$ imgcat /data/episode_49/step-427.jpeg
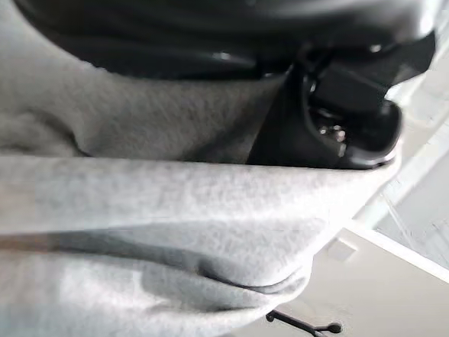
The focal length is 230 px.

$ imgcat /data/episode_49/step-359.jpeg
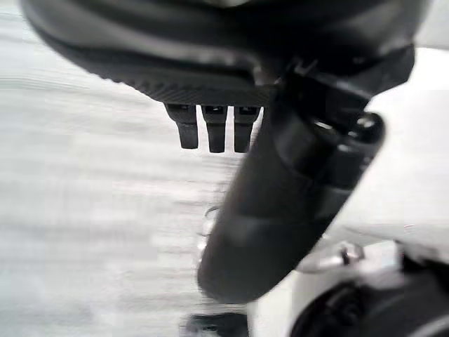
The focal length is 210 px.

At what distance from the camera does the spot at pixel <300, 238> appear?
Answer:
~7.3 centimeters.
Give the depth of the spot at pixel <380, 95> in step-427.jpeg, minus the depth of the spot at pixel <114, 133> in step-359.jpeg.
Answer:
-51.0 centimeters.
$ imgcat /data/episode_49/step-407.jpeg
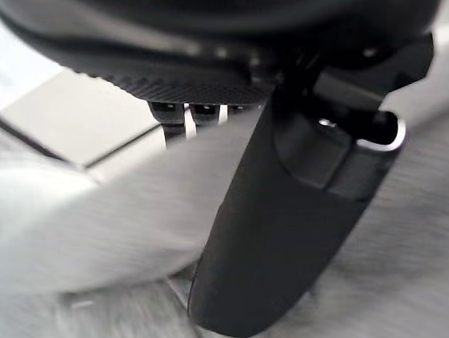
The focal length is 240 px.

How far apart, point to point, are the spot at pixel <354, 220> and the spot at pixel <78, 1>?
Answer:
~7.4 centimeters.
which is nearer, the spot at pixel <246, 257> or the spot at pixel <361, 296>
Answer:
The spot at pixel <246, 257>.
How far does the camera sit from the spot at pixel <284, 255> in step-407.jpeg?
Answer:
~7.0 centimeters.
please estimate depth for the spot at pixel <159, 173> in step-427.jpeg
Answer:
~6.2 centimeters.
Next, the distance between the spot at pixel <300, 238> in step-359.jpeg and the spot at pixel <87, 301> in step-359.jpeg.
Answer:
~68.4 centimeters.
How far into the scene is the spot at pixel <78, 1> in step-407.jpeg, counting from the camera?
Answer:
~4.6 centimeters.
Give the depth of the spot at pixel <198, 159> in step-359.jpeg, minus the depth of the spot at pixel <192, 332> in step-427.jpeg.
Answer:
51.0 centimeters.
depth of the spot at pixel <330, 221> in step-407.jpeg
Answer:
~6.1 centimeters.
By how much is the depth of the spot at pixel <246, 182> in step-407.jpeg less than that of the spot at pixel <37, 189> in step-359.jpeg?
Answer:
47.9 centimeters.
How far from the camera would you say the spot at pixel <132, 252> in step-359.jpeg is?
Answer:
~55.9 centimeters.
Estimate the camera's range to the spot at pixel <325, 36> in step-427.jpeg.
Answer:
~5.2 centimeters.
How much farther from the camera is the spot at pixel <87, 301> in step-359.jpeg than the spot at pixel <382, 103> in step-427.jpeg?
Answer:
48.3 centimeters.
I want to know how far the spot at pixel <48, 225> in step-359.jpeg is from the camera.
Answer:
~54.2 centimeters.
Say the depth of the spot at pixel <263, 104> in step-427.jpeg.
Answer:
~6.9 centimeters.
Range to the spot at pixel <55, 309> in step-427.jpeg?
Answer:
~6.3 centimeters.
